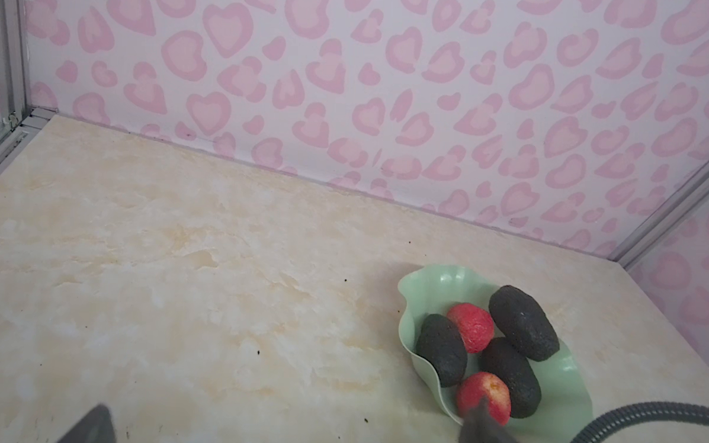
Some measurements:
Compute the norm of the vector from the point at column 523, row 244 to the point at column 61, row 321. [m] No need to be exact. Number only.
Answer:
0.77
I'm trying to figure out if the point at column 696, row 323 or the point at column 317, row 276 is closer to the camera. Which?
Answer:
point at column 317, row 276
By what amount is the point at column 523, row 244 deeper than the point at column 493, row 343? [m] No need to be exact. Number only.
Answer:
0.31
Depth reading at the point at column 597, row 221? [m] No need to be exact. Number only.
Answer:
0.92
